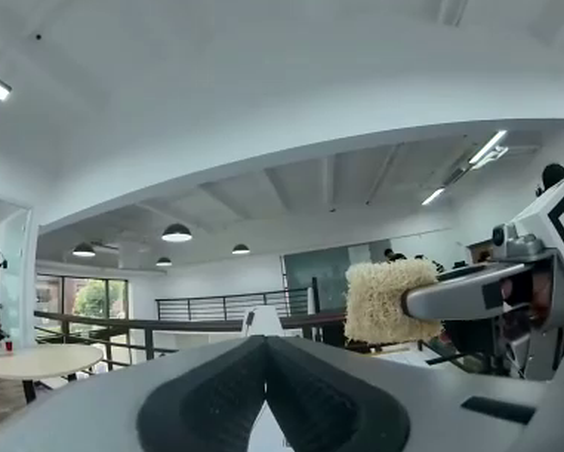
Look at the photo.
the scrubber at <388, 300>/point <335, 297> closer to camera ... scrubber at <388, 300>
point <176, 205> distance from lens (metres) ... 5.54
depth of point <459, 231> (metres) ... 6.45
